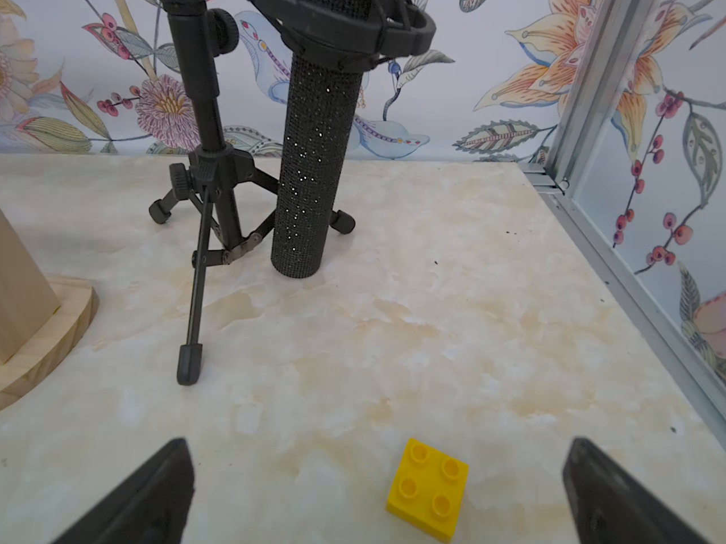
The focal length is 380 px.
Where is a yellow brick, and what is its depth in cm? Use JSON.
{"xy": [427, 490], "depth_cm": 18.1}
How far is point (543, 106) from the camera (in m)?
0.462
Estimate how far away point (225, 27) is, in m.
0.215
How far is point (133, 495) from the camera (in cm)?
7.3
